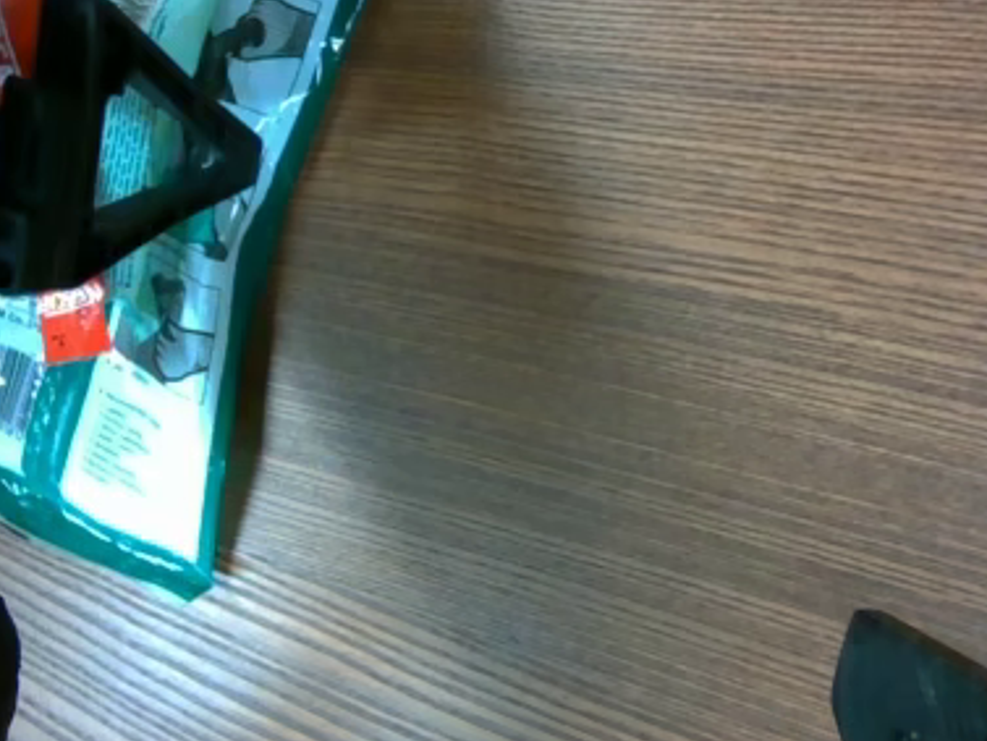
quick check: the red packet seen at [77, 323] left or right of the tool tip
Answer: Left.
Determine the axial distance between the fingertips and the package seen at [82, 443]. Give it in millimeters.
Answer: 187 millimeters.
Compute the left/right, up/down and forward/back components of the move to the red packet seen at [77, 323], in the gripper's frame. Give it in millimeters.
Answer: Left 109 millimeters, down 33 millimeters, forward 168 millimeters.
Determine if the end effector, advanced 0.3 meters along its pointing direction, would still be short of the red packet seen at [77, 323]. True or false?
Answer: False.
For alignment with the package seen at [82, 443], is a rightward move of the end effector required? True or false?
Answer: False.
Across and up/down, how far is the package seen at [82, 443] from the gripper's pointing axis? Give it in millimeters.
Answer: Left 124 millimeters, down 89 millimeters.
